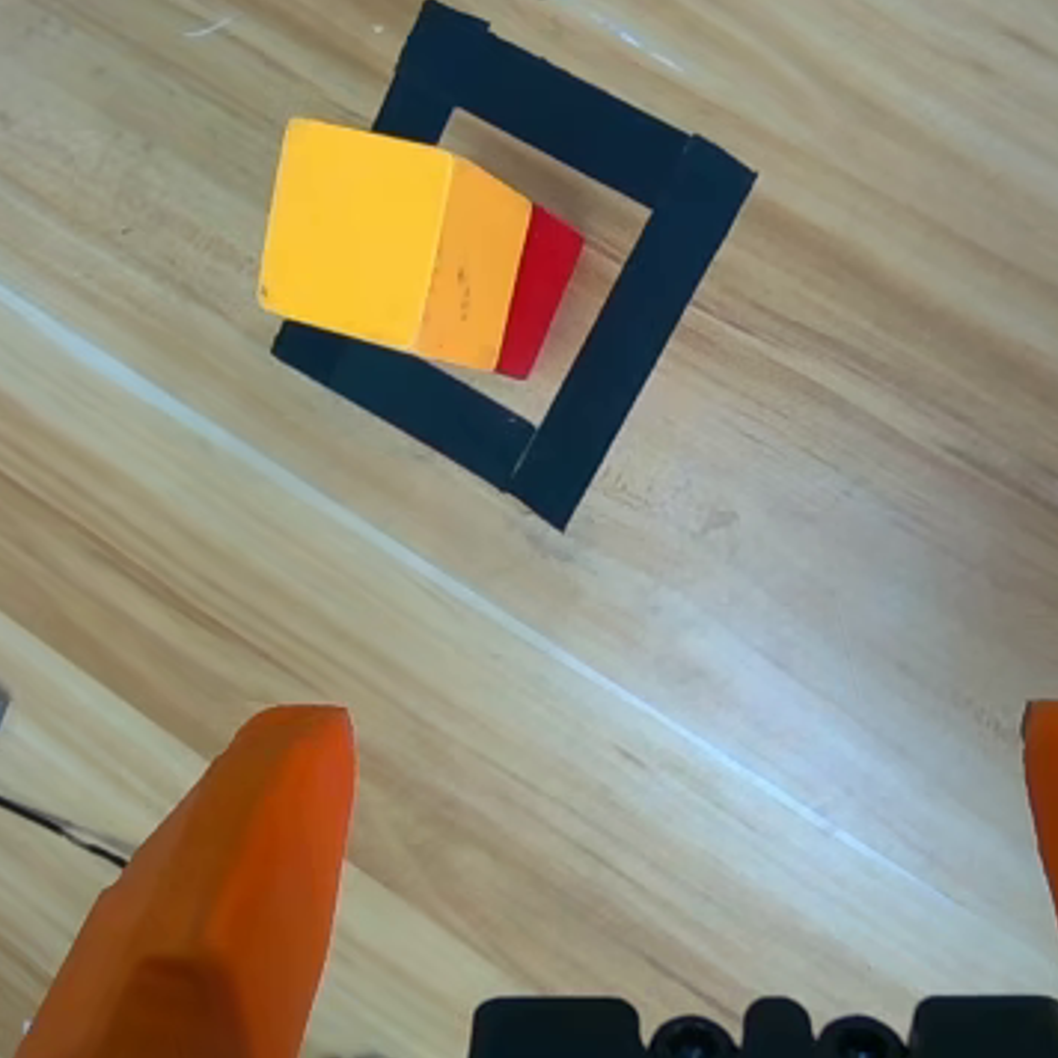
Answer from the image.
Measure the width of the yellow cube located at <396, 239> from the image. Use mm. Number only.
52
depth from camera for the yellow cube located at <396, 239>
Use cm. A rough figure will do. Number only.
23
